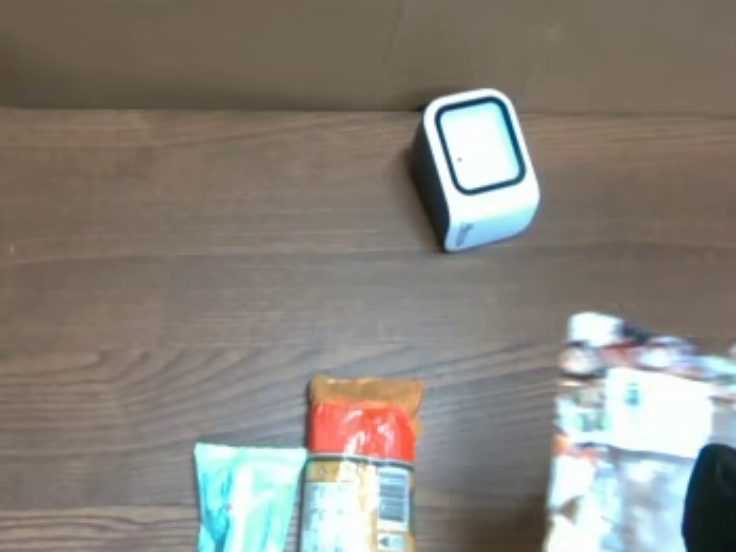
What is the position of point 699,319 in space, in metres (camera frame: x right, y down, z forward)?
(0.307, 0.039, 0.663)

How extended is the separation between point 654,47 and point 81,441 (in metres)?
0.63

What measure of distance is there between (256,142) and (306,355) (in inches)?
8.89

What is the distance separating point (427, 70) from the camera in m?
0.67

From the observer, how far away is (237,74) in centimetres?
65.6

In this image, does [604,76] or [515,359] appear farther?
[604,76]

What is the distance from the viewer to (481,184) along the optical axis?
0.61m

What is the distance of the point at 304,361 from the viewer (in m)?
0.58

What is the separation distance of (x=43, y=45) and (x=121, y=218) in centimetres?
17.4

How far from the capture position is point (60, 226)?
0.60 m

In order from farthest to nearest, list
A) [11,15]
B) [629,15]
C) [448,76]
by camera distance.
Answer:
[448,76] > [629,15] > [11,15]

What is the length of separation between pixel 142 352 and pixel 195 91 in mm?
269

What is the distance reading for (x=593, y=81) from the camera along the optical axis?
71.1 centimetres

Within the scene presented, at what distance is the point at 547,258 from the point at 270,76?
0.32 metres

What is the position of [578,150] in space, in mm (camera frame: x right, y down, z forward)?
(219, -132, 729)

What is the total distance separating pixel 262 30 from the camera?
60.7cm

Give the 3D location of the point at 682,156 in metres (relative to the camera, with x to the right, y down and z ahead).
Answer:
(0.333, -0.128, 0.747)

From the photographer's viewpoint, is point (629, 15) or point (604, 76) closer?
point (629, 15)

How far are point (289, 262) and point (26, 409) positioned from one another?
0.822 ft

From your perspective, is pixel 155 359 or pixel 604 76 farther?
pixel 604 76

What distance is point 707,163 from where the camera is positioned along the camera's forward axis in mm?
748

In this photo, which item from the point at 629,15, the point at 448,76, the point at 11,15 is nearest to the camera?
the point at 11,15

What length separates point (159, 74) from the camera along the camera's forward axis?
646 mm
